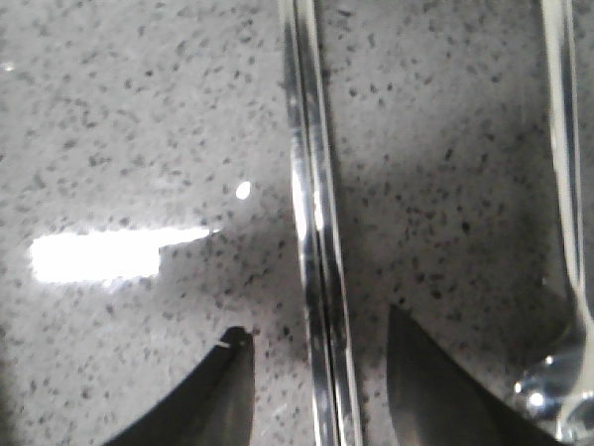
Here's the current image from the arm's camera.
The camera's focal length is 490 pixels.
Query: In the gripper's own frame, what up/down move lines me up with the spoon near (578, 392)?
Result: Down by 25 mm
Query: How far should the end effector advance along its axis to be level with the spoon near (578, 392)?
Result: 21 mm
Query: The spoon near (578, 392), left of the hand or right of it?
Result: Right
